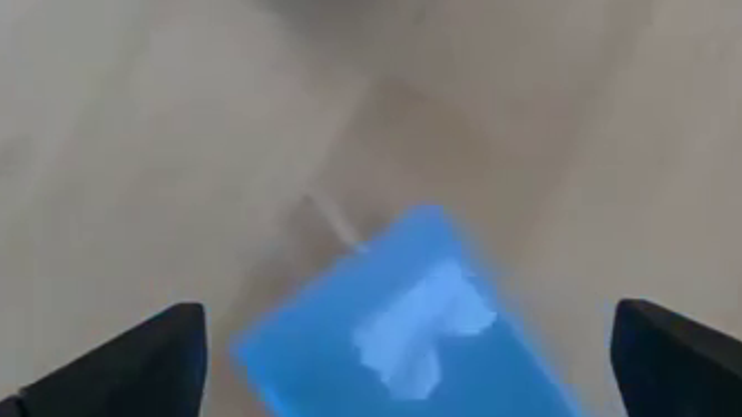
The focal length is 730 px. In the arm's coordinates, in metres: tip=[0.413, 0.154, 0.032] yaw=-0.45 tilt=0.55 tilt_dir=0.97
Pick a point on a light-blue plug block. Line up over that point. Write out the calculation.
Light-blue plug block: at (411, 391)
Where the gripper would land: (406, 340)
Offset right in the picture ≈ 0.001 m
Offset up in the picture ≈ -0.009 m
Picture right, in the arm's axes = (cos(yaw), sin(yaw)) = (cos(-0.45), sin(-0.45)) = (0.900, -0.435)
Picture up, in the arm's axes = (-sin(yaw), cos(yaw)) = (0.435, 0.900)
Move = offset right * picture right + offset up * picture up = 0.001 * (0.900, -0.435) + (-0.009) * (0.435, 0.900) = (-0.003, -0.009) m
Goal = tip + move = (0.413, 0.154) + (-0.003, -0.009) = (0.410, 0.145) m
Distance to move = sqrt((-0.003)^2 + (-0.009)^2) = 0.009 m
Already lined up (within 0.02 m)? 0.009 < 0.02, so yes
